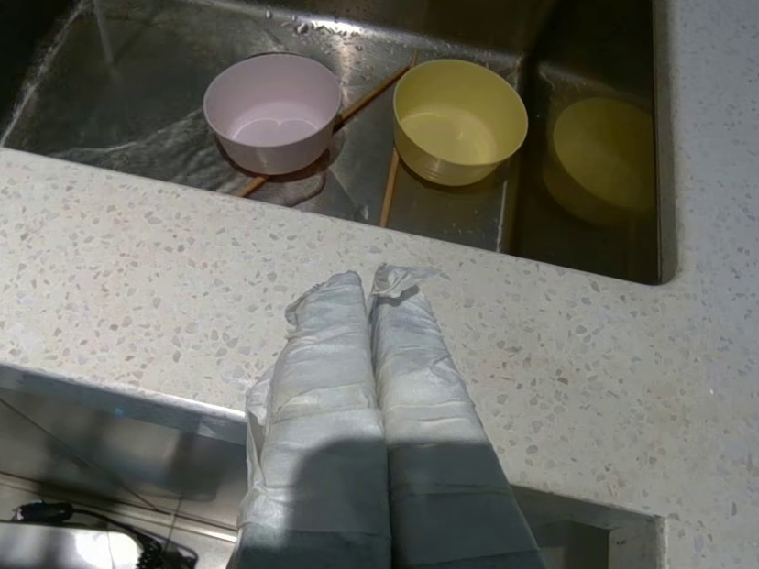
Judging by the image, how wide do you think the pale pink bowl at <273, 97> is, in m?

0.119 m.

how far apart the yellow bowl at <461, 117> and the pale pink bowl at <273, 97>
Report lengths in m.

0.178 m.

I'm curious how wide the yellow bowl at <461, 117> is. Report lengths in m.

0.117 m.

